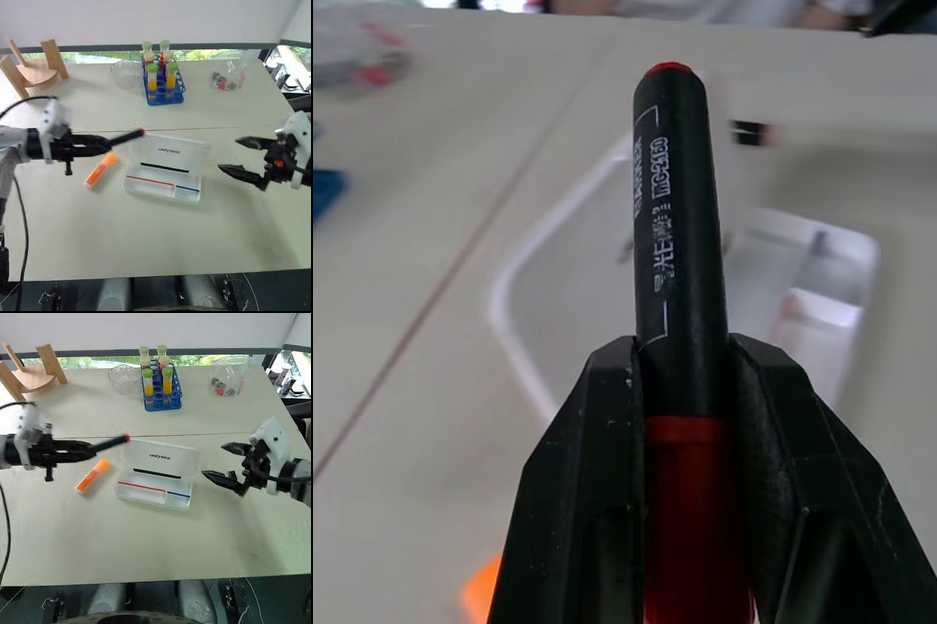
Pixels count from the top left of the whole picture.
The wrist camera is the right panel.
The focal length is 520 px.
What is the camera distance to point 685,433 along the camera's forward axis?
0.080m

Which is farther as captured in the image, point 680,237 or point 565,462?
point 680,237

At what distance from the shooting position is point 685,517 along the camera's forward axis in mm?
76

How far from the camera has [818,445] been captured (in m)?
0.064

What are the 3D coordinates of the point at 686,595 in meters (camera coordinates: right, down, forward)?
(0.009, 0.040, 0.073)

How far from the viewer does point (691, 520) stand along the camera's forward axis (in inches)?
2.97

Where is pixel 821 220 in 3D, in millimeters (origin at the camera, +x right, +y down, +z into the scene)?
(127, -59, 330)

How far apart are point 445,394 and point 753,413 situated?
8.35 inches

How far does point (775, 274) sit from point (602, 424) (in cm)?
25.0

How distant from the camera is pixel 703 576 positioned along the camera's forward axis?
2.87 inches

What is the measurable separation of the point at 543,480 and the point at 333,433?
0.225 m

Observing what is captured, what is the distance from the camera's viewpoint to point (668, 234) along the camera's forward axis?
0.099 m

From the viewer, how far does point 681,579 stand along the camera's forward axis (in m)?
0.073

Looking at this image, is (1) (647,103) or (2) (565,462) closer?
(2) (565,462)

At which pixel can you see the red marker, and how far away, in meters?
(672, 221), 0.100 meters

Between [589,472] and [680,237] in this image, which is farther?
[680,237]

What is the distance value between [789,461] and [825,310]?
23.4 centimetres

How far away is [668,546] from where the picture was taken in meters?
0.075
